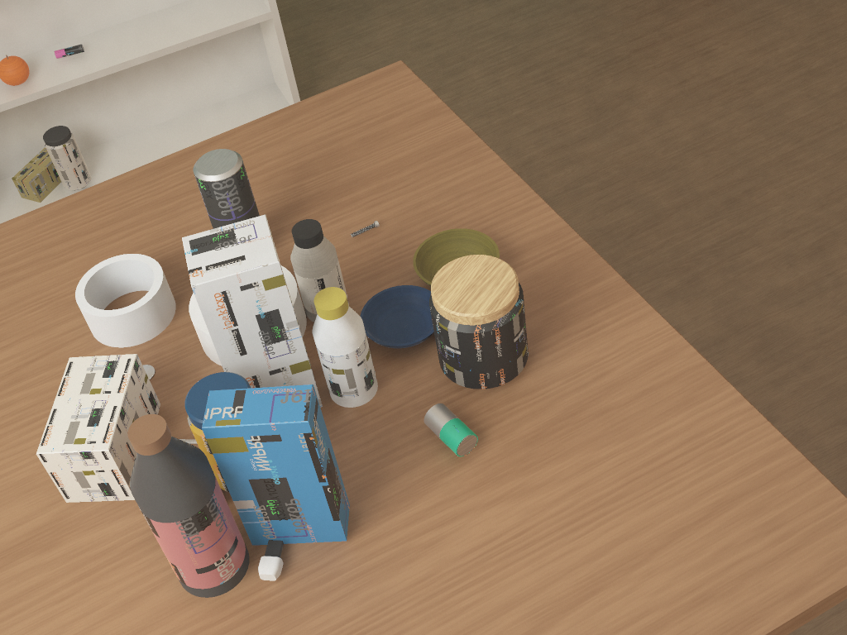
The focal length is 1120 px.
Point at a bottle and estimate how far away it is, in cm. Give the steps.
Location: (343, 350)
Edge pixels: (319, 352), (366, 341)
Apparent size = √((366 − 319)² + (352 − 341)²) = 48 px
Actual size ≈ 4.6 cm
Depth = focal length × actual size / apparent size = 1120 × 4.6 / 48 = 107.3 cm
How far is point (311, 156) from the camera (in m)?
1.38
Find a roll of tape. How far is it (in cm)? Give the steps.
Location: (117, 284)
Edge pixels: (86, 320), (166, 280)
Apparent size = √((166 − 86)² + (320 − 280)²) = 89 px
Actual size ≈ 9.3 cm
Depth = focal length × actual size / apparent size = 1120 × 9.3 / 89 = 117.0 cm
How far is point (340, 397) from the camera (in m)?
1.09
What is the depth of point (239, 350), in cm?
101.7
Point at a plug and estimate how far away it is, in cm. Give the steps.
Location: (271, 561)
Edge pixels: (267, 580), (276, 540)
Apparent size = √((276 − 267)² + (580 − 540)²) = 41 px
Actual size ≈ 3.6 cm
Depth = focal length × actual size / apparent size = 1120 × 3.6 / 41 = 98.3 cm
